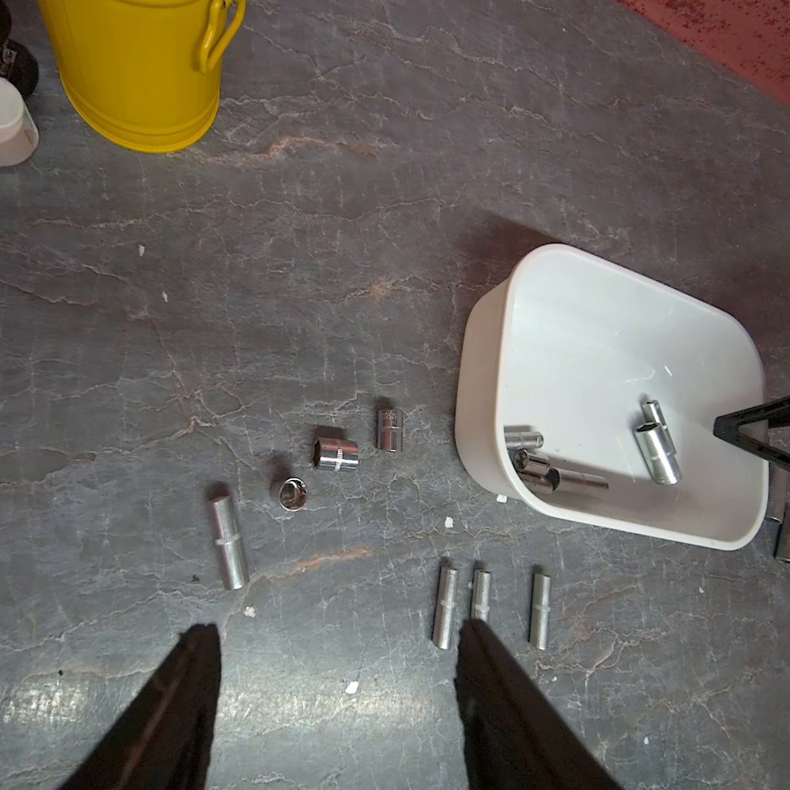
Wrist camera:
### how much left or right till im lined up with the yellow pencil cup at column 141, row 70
left: 9.6 centimetres

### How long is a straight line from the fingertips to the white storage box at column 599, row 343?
36.6 centimetres

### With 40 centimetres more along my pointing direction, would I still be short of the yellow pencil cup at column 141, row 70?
nope

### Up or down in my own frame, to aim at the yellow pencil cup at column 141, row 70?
up

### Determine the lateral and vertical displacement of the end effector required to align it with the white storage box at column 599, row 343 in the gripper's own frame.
right: 22.1 centimetres, down: 4.7 centimetres

